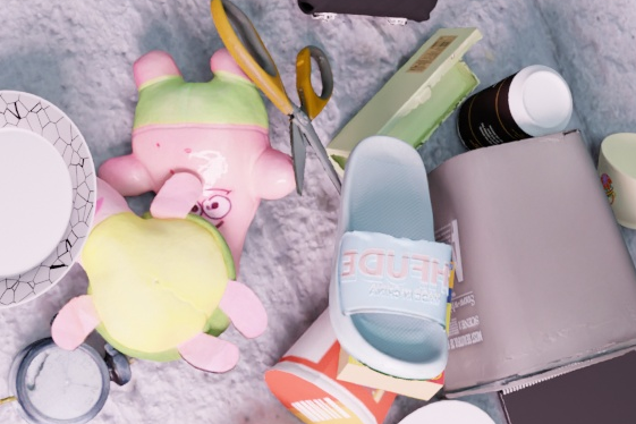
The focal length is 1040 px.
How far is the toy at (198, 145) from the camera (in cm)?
96.7
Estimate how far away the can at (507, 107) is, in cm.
106.2
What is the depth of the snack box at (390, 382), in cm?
95.4
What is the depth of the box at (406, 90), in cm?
106.2
